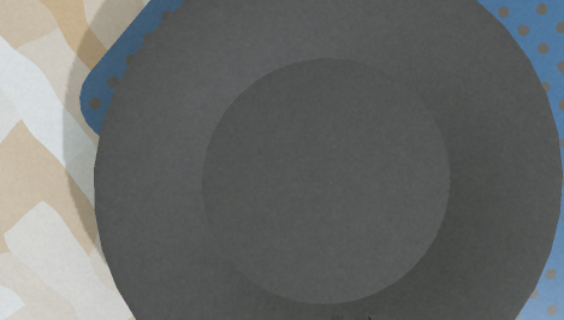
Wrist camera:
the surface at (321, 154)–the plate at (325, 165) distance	0.004 metres.
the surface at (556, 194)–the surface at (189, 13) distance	0.139 metres.
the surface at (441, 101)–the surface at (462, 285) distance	0.066 metres.
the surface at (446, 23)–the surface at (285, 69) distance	0.057 metres.
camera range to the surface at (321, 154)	0.205 metres.
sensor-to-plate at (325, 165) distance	0.206 metres.
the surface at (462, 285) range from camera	0.209 metres.
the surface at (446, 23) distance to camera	0.190 metres.
